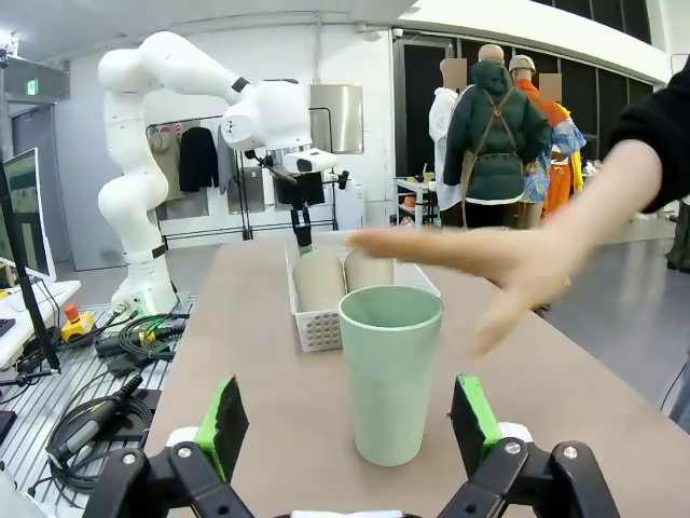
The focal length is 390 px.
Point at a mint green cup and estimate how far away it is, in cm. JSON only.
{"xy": [413, 312], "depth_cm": 35.2}
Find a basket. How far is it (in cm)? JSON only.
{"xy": [317, 326], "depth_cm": 52.4}
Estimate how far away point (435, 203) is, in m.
3.085
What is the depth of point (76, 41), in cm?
274.9
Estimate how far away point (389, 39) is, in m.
3.814
